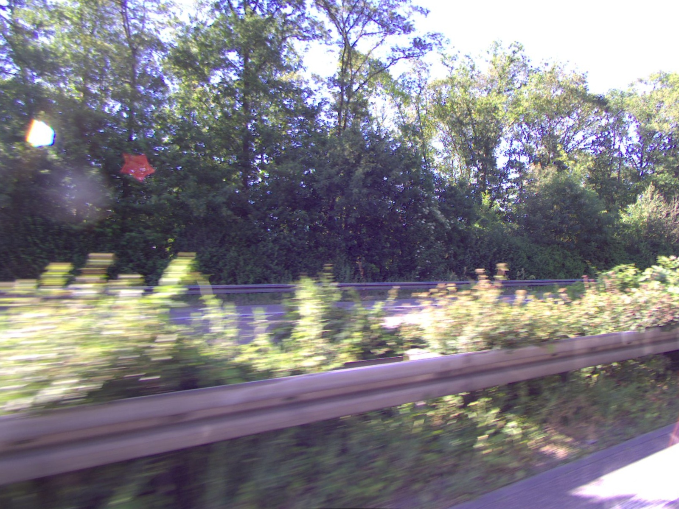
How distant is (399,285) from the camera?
21.4 metres

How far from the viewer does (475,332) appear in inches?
132

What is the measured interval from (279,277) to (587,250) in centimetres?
2514

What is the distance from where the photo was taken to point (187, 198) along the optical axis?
1703 cm

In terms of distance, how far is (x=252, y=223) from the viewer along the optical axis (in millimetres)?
20340

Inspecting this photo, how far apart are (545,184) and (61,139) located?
31024 mm

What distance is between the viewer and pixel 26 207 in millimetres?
15476

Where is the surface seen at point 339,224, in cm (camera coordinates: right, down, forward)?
(0, -152, 2191)

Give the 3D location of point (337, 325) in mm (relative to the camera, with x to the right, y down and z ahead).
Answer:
(-19, 707, 4357)

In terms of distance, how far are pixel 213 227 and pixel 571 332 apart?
675 inches

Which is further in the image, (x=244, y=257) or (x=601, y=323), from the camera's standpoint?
(x=244, y=257)

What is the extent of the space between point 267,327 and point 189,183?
15312 millimetres

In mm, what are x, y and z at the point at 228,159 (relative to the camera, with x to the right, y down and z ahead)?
(-6072, -5031, 23271)

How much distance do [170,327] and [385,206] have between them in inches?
574

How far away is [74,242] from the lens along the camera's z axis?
1606 centimetres

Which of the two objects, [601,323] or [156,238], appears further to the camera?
[156,238]

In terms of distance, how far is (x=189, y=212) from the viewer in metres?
18.7

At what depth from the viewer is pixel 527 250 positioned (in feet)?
93.0

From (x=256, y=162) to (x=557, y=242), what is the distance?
889 inches

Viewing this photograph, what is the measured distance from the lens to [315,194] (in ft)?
72.7

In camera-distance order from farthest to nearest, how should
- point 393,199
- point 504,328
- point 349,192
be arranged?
point 393,199
point 349,192
point 504,328

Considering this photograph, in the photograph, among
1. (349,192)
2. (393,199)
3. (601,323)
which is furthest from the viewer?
(393,199)

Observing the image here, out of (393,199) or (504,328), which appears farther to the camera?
(393,199)
